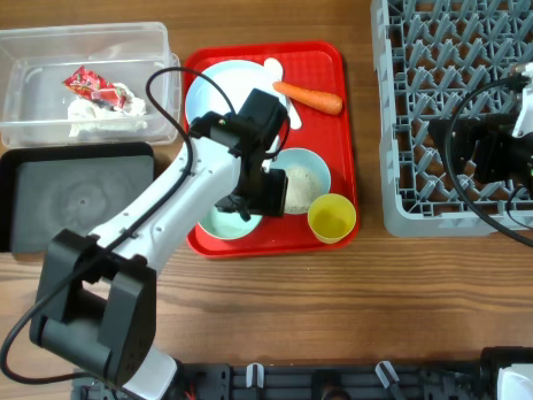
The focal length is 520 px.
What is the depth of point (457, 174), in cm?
59.8
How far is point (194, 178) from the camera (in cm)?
52.6
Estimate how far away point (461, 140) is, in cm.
57.1
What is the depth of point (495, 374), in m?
0.68
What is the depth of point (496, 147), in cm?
56.6
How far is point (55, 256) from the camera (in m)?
0.43
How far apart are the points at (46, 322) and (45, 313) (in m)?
0.01
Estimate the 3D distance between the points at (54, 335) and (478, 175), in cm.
45.2
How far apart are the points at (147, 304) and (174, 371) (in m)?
0.28
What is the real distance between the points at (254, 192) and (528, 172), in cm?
34.5
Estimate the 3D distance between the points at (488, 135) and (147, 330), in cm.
39.6
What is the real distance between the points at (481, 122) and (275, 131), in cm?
26.1
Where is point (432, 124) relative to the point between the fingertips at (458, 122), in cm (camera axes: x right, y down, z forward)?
-4.1, 0.7, -3.2
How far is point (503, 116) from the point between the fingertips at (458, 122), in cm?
5.6
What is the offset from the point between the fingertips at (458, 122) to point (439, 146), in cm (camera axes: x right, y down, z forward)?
-3.6, 3.4, -4.4
